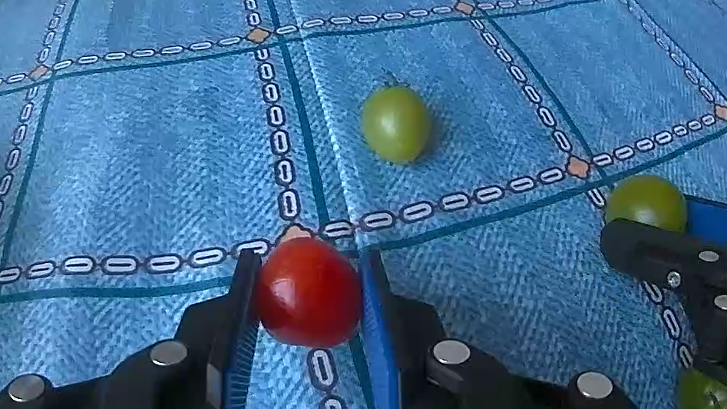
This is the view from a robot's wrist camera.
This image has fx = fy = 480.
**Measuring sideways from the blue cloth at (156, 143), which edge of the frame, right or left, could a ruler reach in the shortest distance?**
Left

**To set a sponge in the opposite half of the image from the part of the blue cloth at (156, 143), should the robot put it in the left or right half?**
Right

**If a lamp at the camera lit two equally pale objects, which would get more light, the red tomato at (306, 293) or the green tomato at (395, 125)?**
The red tomato

